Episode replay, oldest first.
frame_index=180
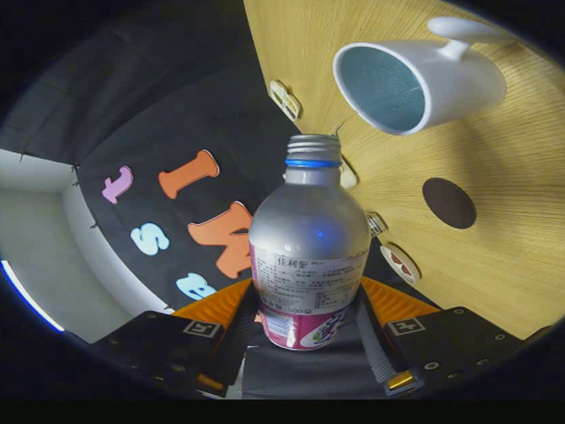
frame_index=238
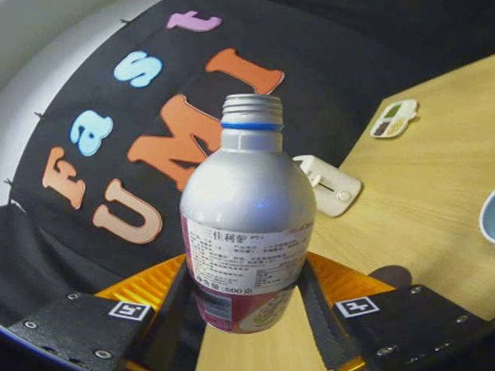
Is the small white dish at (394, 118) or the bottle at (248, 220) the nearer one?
the bottle
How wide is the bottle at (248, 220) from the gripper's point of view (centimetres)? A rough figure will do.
6 cm
